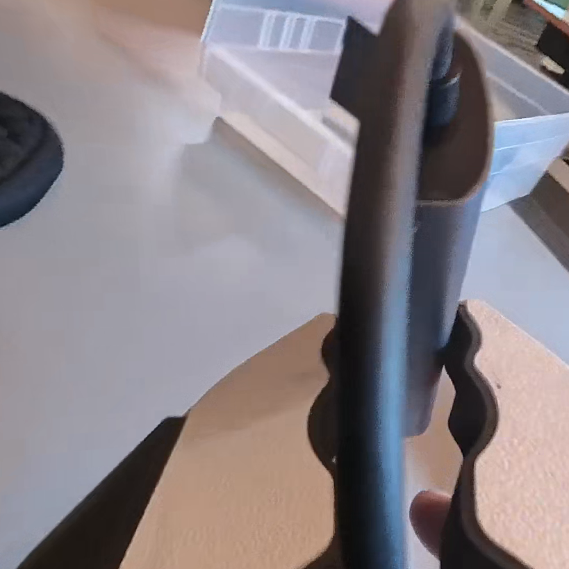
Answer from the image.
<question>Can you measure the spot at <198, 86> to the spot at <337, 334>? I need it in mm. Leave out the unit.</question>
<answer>495</answer>
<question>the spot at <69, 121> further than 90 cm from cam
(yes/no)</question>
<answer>no</answer>
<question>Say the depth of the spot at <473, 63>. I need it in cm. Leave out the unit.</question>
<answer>8.4</answer>
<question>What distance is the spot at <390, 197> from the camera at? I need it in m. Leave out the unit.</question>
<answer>0.058</answer>
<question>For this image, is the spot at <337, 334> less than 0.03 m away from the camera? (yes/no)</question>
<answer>no</answer>
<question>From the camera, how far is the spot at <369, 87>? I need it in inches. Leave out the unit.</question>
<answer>2.7</answer>
